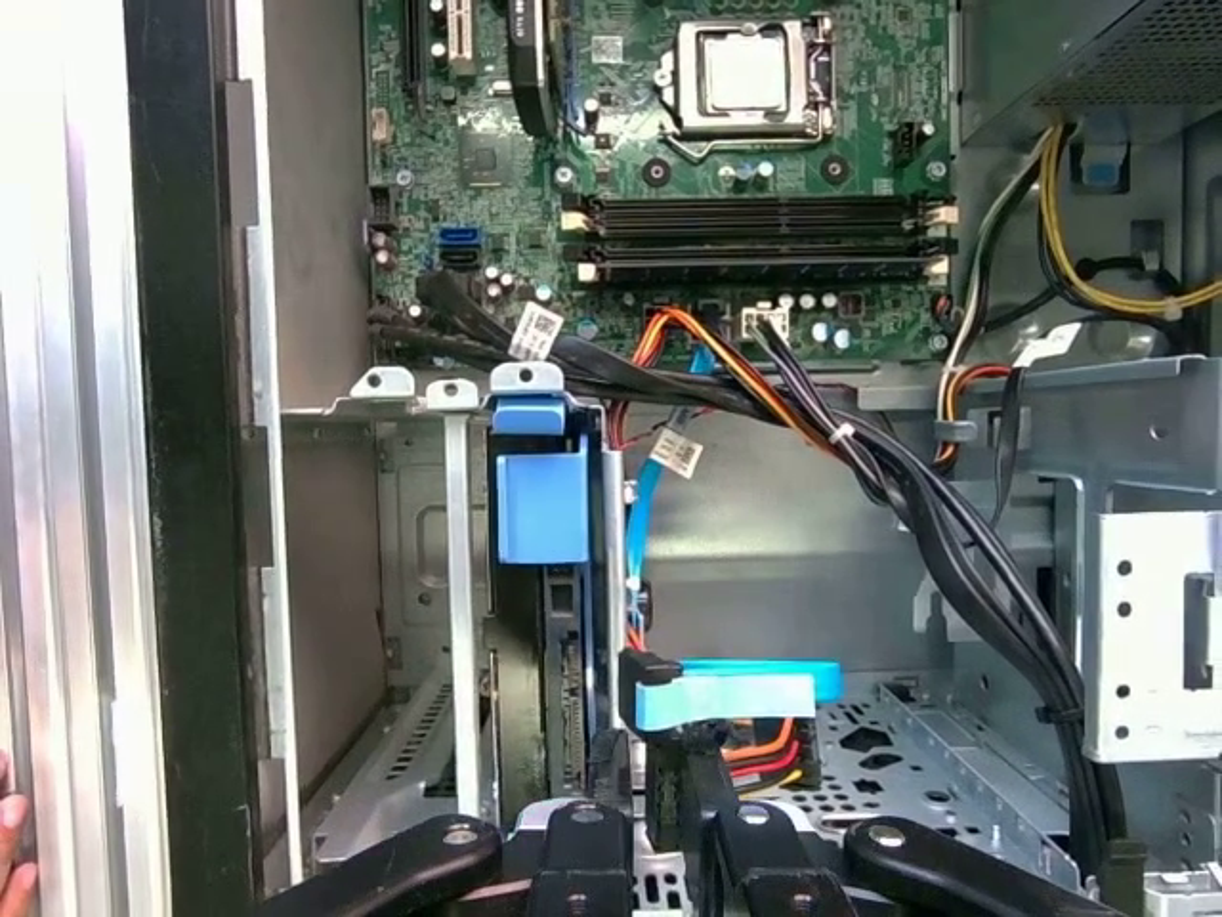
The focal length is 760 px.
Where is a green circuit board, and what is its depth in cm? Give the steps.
Position in the image: (451, 153)
Endpoints: (369, 181), (951, 181)
Apparent size = 951 − 369 = 582 px
Real size ≈ 24.5 cm
Distance = focal length × real size / apparent size = 760 × 24.5 / 582 = 32.0 cm
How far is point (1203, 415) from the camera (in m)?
0.189
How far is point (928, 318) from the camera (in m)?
0.322
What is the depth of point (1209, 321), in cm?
30.8
